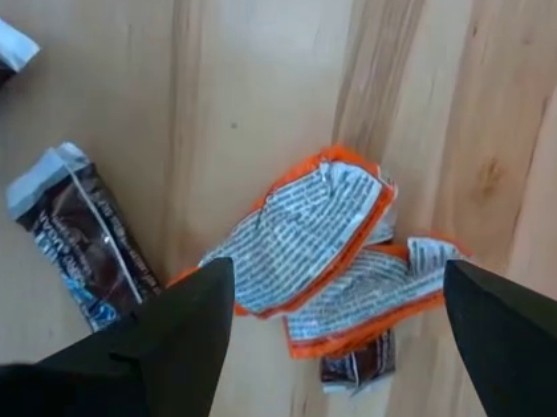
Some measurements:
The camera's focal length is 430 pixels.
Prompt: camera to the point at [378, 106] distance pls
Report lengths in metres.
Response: Depth: 0.150 m.

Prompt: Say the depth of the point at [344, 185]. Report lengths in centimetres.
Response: It's roughly 13.6 cm from the lens.

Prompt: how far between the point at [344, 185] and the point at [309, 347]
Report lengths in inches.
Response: It comes to 2.3 in.

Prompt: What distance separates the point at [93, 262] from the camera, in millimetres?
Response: Looks like 138 mm.

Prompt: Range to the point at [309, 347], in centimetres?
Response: 14.9 cm or so.

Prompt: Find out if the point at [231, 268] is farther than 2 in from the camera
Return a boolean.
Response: true

